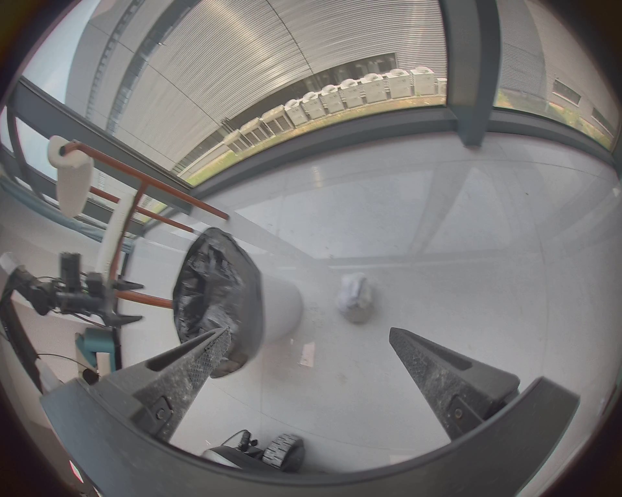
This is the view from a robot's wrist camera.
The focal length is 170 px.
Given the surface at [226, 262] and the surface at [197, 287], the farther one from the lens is the surface at [197, 287].
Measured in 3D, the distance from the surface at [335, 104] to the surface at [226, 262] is 0.582 meters.
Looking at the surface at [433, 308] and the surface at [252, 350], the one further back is the surface at [433, 308].
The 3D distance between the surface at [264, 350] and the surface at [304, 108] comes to 0.807 meters.
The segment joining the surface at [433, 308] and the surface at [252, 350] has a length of 0.378 meters.
